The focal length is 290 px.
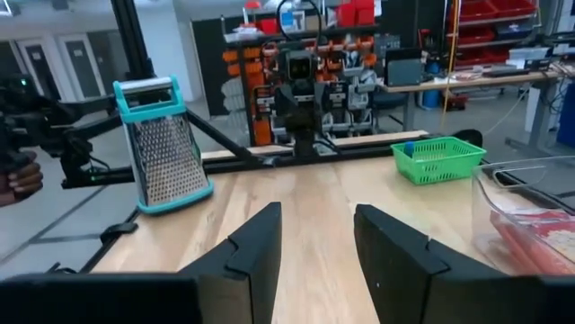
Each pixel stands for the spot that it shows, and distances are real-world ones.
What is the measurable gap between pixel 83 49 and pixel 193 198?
17.343 ft

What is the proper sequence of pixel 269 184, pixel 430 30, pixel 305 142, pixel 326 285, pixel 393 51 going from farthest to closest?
1. pixel 430 30
2. pixel 393 51
3. pixel 305 142
4. pixel 269 184
5. pixel 326 285

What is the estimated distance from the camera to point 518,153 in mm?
2566

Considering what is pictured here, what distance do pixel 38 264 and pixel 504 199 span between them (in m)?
2.366

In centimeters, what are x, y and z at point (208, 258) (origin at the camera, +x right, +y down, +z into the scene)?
(-1.8, 2.1, 6.4)

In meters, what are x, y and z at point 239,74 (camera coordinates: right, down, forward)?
(-0.444, -0.801, 2.614)

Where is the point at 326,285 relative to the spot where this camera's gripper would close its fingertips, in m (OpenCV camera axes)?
(0.038, 0.137, 0.259)

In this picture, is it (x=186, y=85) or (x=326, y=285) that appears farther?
(x=186, y=85)

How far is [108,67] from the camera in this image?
462.1 centimetres

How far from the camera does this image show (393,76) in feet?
6.971

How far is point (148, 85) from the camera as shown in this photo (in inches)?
21.06

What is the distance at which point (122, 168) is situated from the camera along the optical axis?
78.8cm

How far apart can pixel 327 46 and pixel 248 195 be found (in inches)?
72.94

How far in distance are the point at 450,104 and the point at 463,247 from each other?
430.2 centimetres

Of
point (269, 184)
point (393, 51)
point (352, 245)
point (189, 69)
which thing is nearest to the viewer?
point (352, 245)

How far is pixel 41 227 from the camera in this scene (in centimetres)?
220.3

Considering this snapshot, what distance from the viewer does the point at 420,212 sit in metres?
0.495

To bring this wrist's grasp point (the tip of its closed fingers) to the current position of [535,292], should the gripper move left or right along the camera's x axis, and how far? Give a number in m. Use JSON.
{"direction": "right", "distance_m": 0.020}

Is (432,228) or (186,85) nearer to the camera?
(432,228)

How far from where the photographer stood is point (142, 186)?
0.574 meters

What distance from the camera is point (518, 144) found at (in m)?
2.688

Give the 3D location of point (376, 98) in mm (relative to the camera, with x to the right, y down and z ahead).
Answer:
(805, -589, 2646)

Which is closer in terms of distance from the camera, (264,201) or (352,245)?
(352,245)

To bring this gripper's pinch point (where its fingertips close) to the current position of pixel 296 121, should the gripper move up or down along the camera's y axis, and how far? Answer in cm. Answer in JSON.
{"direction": "up", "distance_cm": 11.9}

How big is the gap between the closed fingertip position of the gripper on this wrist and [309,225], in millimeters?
397

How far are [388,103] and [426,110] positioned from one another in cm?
172.3

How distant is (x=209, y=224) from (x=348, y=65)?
1.961 m
